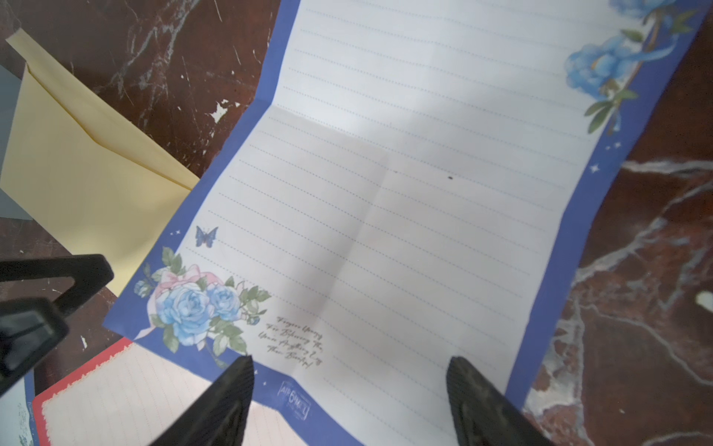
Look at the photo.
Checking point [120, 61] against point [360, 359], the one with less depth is point [360, 359].
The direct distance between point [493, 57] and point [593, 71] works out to 0.038 meters.
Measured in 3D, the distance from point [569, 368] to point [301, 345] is 0.123 meters.
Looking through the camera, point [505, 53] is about 0.109 meters away.
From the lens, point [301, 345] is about 0.128 meters away.
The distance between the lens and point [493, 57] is 0.110 meters.
